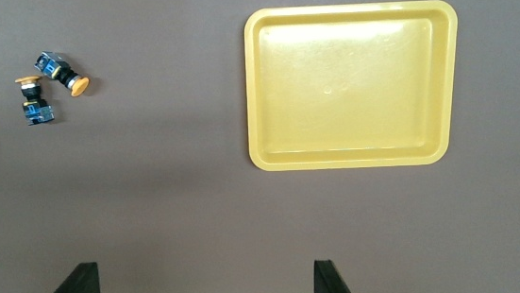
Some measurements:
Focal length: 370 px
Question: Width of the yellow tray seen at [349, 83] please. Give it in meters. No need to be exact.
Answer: 0.33

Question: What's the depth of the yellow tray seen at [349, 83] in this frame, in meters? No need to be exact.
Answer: 0.61

